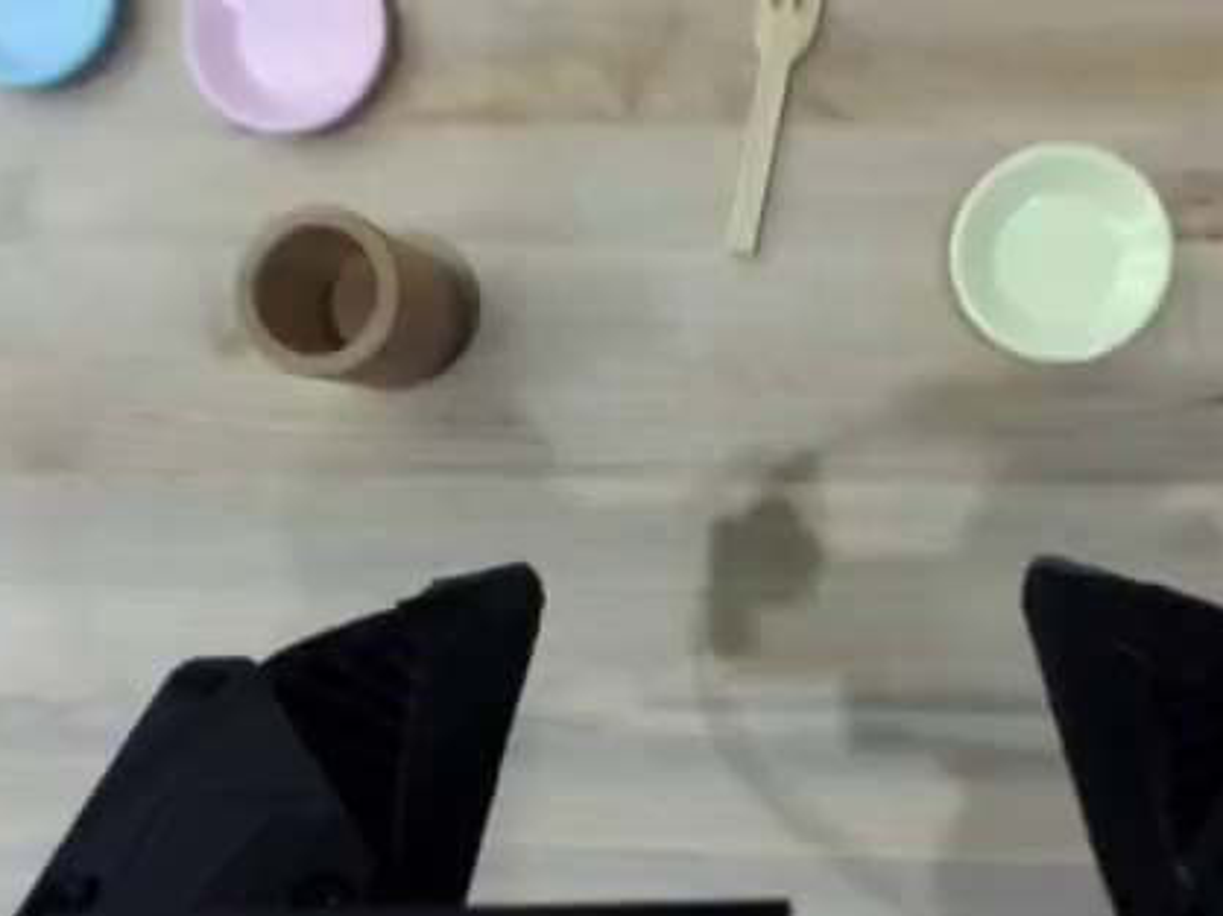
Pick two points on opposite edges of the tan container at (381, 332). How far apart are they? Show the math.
Actual span ≈ 5.2 cm
Opposite edges: (328, 377), (382, 232)
Apparent span = √((382 - 328)² + (377 - 232)²) = 155 px
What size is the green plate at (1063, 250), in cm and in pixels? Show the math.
Actual span ≈ 7.8 cm
Opposite edges: (952, 253), (1171, 253)
Apparent span = 1171 - 952 = 219 px
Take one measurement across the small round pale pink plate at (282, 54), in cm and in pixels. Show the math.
Actual span ≈ 7.5 cm
Opposite edges: (191, 67), (381, 67)
Apparent span = 381 - 191 = 190 px
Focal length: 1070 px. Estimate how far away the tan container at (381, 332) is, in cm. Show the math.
Distance = focal length · actual span / apparent span = 1070 · 5.2 / 155 = 35.9 cm
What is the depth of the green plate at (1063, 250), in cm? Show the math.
Distance = focal length · actual span / apparent span = 1070 · 7.8 / 219 = 38.1 cm
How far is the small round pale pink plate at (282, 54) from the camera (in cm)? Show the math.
Distance = focal length · actual span / apparent span = 1070 · 7.5 / 190 = 42.2 cm
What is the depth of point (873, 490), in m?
0.41
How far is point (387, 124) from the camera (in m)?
0.41
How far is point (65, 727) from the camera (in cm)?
43.2
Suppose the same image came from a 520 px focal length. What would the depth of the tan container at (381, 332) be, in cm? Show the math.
Distance = focal length · actual span / apparent span = 520 · 5.2 / 155 = 17.4 cm
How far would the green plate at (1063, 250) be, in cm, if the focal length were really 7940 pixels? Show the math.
Distance = focal length · actual span / apparent span = 7940 · 7.8 / 219 = 282.8 cm
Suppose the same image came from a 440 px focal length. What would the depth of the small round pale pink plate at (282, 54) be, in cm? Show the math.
Distance = focal length · actual span / apparent span = 440 · 7.5 / 190 = 17.4 cm
